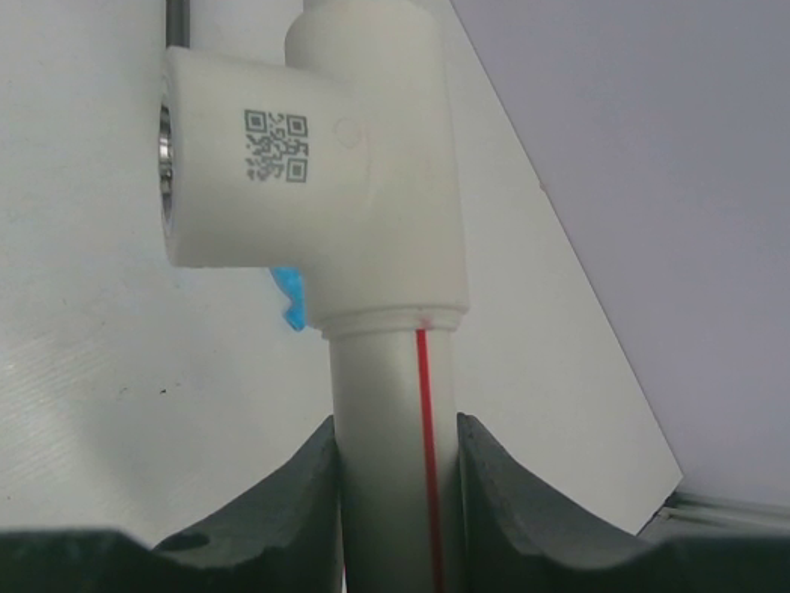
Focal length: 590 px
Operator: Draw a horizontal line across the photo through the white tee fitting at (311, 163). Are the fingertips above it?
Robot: No.
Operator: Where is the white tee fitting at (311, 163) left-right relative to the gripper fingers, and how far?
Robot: Left 0.014 metres.
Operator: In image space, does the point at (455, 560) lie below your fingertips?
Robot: Yes.
